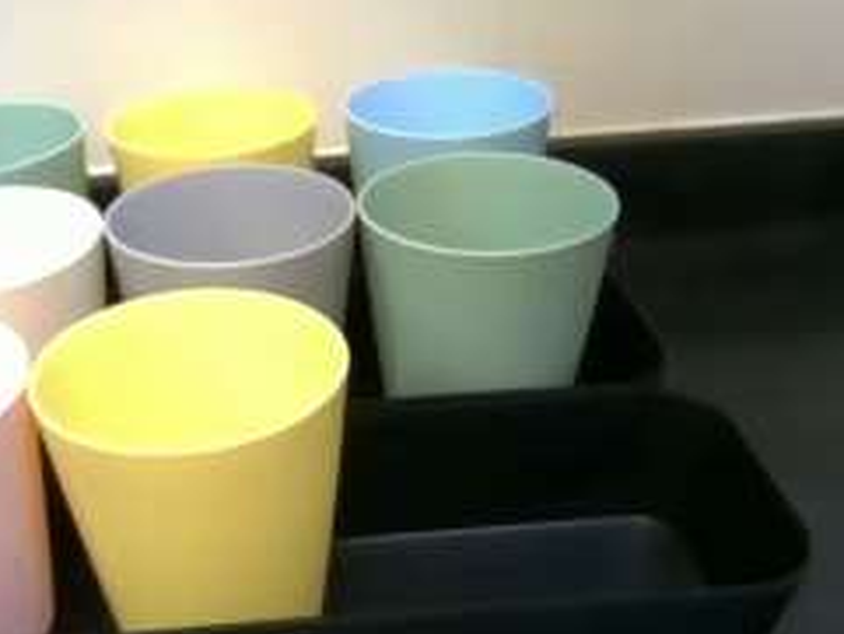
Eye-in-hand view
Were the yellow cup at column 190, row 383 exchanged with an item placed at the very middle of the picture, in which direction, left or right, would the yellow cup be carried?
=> Right.
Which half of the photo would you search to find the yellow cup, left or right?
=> Left.
